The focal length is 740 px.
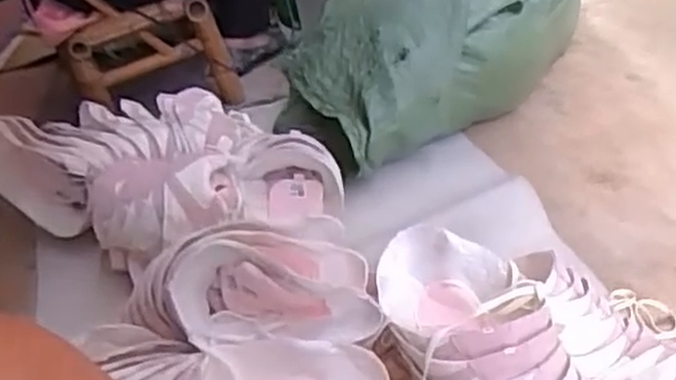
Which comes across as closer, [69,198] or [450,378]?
[450,378]

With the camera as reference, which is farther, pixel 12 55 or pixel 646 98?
pixel 12 55

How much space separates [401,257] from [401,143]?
527 millimetres

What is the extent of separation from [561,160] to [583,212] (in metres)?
0.199

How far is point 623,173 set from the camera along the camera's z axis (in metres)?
1.261

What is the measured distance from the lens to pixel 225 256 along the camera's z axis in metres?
0.837

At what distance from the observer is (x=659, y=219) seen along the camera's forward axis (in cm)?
115.3

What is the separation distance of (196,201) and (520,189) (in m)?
0.503

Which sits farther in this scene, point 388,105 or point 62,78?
point 62,78

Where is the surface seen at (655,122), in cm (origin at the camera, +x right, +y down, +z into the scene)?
(60.8, -13.3, 135.8)

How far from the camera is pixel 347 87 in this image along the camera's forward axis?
4.351 feet

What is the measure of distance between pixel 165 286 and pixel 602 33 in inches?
50.21

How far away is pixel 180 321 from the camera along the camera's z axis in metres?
0.802

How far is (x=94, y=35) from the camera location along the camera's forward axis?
146.1 centimetres

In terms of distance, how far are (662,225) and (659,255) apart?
0.262ft

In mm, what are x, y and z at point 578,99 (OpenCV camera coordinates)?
(499, -191, 1494)

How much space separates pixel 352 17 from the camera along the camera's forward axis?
1342 millimetres

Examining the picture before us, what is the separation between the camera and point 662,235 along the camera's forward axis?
3.655 ft

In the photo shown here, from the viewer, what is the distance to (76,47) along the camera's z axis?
4.800 feet

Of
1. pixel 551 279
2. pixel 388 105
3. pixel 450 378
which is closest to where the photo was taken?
pixel 450 378

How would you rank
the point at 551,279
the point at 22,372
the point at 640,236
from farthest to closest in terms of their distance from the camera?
the point at 640,236
the point at 551,279
the point at 22,372

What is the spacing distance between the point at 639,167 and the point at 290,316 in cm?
75.5

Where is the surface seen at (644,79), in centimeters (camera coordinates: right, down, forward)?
(63.7, -23.3, 148.3)
